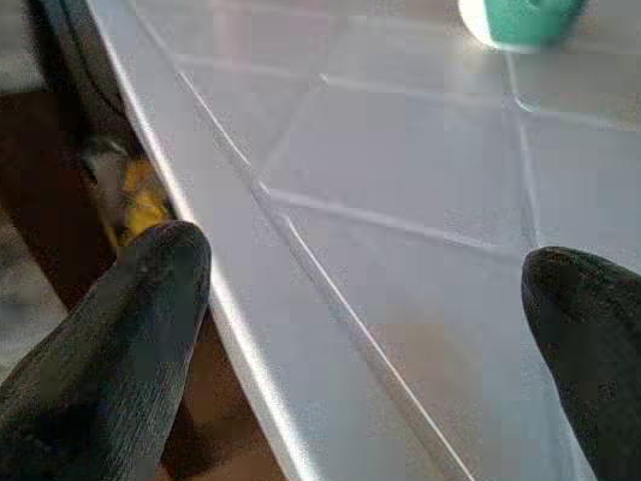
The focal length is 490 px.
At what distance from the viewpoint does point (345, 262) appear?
165 millimetres

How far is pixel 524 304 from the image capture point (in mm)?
102

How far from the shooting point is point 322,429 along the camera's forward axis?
4.90 inches

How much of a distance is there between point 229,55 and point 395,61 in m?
0.100

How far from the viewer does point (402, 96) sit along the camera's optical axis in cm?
24.9

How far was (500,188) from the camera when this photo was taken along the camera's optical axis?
0.619 ft

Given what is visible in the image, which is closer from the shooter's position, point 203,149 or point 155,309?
point 155,309

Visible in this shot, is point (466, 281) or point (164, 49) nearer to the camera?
point (466, 281)

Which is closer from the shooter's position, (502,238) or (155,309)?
(155,309)

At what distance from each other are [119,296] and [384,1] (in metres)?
0.359

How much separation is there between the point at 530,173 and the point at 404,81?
9.8 cm

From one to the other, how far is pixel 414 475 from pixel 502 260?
8.0 cm

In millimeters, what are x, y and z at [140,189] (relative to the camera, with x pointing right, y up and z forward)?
(-285, 81, 775)

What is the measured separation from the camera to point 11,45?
31.0cm

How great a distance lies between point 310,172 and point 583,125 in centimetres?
13.3

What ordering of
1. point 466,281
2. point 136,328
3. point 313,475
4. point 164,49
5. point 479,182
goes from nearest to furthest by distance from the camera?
point 136,328
point 313,475
point 466,281
point 479,182
point 164,49

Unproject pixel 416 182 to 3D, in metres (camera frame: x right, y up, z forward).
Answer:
(0.039, 0.023, 0.193)

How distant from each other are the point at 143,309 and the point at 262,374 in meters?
0.078

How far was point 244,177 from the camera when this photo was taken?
20.0cm

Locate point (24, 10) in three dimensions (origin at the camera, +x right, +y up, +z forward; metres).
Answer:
(-0.218, 0.170, 0.357)

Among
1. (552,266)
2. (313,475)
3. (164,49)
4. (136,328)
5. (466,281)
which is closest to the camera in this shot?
(136,328)

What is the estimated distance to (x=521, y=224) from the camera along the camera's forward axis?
0.175 m

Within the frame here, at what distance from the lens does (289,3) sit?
368 millimetres
